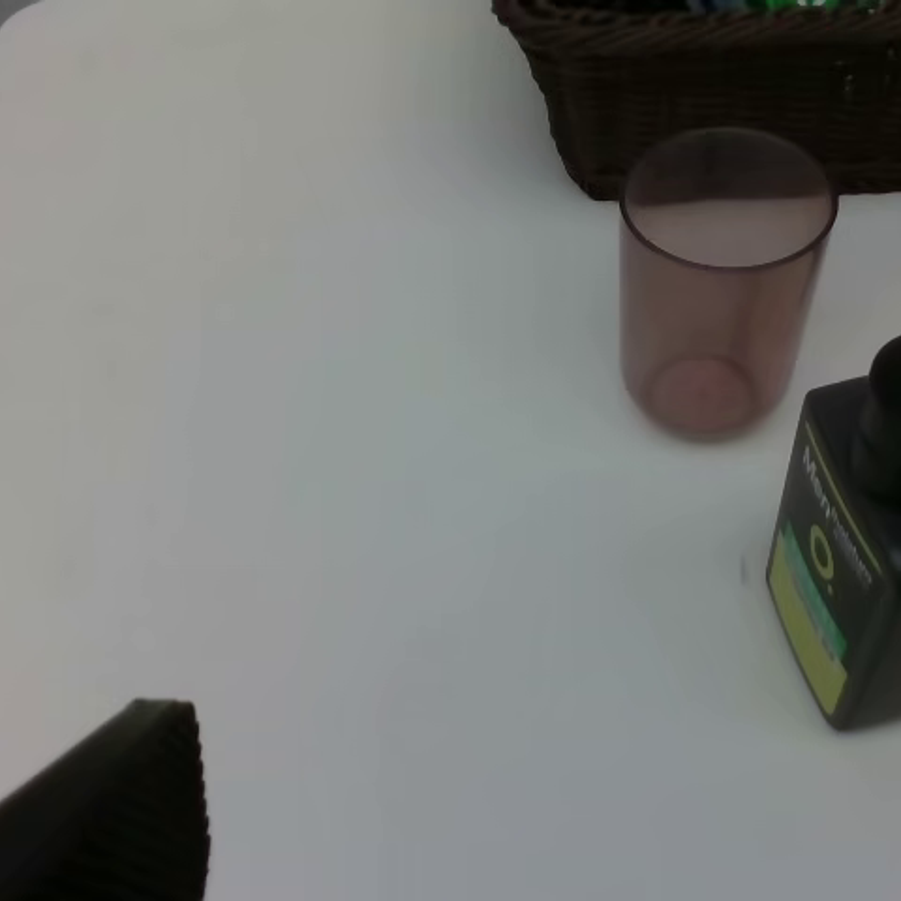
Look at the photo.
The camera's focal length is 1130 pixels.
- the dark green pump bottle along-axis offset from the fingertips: 13.5 centimetres
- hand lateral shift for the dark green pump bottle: right by 8.1 centimetres
